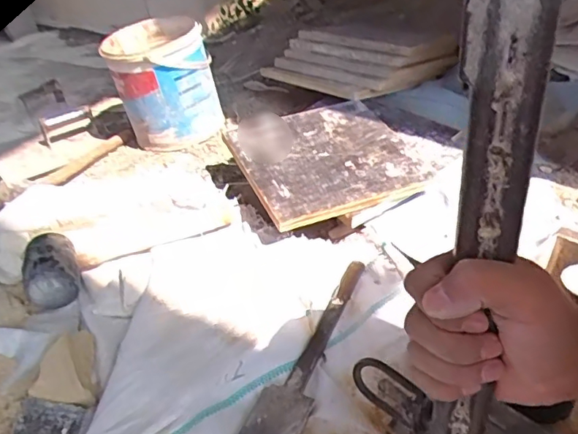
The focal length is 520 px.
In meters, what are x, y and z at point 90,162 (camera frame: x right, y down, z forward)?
(-0.339, -0.093, 0.896)

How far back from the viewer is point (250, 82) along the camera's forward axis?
3.559 feet

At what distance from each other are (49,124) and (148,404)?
614mm

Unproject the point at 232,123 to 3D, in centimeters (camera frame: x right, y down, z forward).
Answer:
(-10.5, -17.4, 98.1)

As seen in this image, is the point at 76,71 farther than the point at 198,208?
Yes

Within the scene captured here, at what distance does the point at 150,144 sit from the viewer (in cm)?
92.5

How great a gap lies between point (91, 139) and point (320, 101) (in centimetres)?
42.3

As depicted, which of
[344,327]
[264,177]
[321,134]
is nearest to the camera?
[344,327]

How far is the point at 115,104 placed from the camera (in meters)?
1.057

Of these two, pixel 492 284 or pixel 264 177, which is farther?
pixel 264 177

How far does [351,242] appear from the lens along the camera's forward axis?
0.699 m

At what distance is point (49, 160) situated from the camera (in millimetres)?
912

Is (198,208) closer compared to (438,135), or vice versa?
(198,208)

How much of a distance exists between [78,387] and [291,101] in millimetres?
642

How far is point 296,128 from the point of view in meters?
0.822

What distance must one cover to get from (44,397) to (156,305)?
0.153 metres

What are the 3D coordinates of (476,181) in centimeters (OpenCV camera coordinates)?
(8.8, -1.7, 24.7)

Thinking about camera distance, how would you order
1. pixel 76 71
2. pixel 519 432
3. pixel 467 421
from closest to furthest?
pixel 467 421
pixel 519 432
pixel 76 71

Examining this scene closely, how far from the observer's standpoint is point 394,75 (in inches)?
37.12

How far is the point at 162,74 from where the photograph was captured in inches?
32.46

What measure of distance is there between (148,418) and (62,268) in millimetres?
243

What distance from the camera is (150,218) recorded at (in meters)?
0.749

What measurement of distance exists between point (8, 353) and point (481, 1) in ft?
2.066
